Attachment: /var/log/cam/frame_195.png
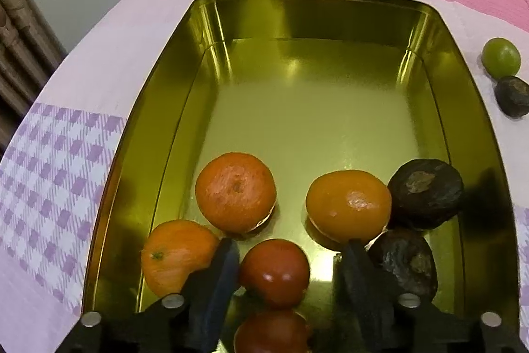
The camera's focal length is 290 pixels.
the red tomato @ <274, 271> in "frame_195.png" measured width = 3.0 centimeters
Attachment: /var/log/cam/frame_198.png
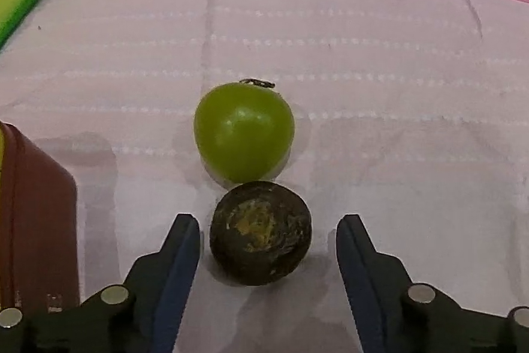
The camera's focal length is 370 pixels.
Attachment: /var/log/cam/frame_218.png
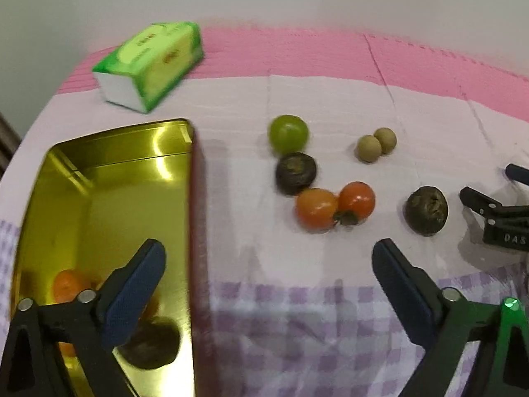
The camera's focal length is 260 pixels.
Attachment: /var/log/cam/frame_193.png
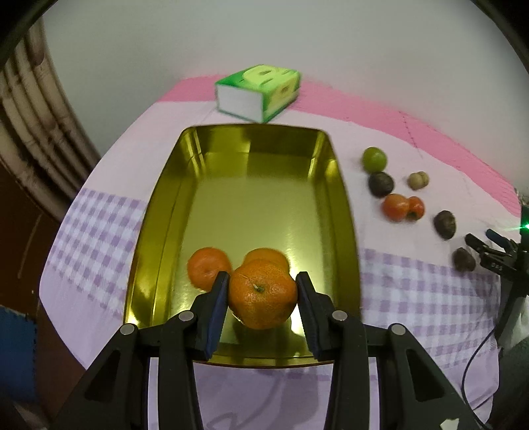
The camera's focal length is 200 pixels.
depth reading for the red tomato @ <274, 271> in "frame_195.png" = 11.2 centimeters
